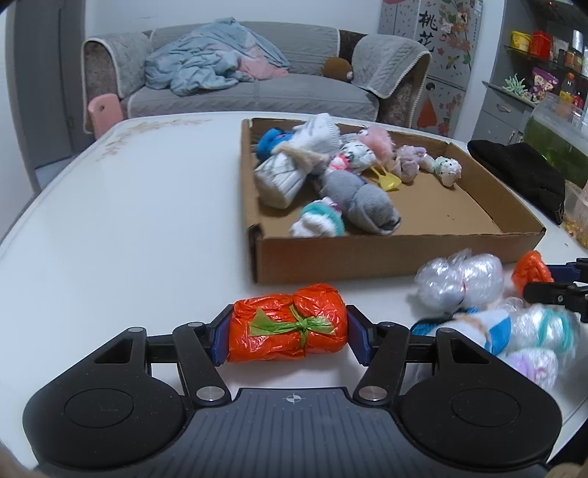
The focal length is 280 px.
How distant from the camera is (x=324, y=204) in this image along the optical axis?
0.214 meters

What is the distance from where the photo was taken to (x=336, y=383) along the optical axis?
14.4 cm

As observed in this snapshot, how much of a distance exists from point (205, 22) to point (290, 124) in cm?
160.0

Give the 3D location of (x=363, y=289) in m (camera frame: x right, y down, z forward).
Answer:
(0.051, 0.030, 0.199)

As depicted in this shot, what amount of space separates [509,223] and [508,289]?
110 millimetres

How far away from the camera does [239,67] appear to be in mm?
1113

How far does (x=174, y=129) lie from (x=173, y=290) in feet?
1.177

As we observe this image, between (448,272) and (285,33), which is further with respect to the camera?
(285,33)

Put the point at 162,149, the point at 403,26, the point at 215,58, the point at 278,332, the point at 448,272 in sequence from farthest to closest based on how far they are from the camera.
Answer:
the point at 403,26, the point at 215,58, the point at 162,149, the point at 448,272, the point at 278,332

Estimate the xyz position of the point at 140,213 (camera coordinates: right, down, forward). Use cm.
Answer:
(-15.2, -3.6, 24.0)

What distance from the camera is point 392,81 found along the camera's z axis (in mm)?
1031

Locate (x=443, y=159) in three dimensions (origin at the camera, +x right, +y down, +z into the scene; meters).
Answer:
(0.214, -0.128, 0.336)

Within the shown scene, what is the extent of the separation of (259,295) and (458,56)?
1821mm

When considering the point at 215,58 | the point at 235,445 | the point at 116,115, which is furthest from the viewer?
the point at 215,58

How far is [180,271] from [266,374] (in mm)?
101

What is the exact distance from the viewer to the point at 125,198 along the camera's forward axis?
25.6 cm

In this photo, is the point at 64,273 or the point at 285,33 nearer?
the point at 64,273

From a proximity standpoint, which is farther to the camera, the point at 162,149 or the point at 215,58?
the point at 215,58

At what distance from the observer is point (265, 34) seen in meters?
1.272

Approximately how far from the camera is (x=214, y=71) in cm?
101.8

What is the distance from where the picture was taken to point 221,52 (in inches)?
41.36

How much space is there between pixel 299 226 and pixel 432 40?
5.369 feet

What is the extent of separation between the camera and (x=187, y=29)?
45.34 inches
